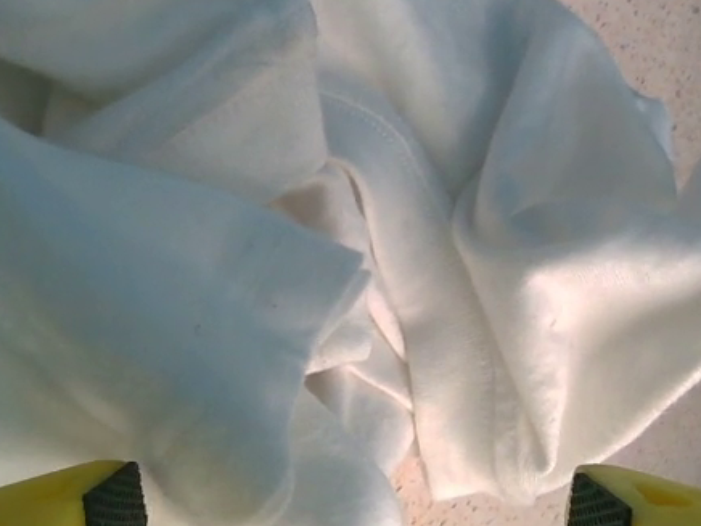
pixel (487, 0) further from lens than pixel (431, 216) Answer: Yes.
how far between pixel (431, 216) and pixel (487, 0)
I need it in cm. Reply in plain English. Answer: About 7.3 centimetres.
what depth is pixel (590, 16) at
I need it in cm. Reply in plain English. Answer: Roughly 25.8 centimetres from the viewpoint.
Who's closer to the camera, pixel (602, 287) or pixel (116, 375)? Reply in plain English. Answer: Should be pixel (116, 375).
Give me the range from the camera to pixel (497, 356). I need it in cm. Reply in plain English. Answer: Estimated at 14.9 centimetres.
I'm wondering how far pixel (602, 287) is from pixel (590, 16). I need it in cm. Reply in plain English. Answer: Roughly 16.9 centimetres.
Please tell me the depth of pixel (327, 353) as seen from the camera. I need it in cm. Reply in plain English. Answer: 12.8 centimetres, roughly.
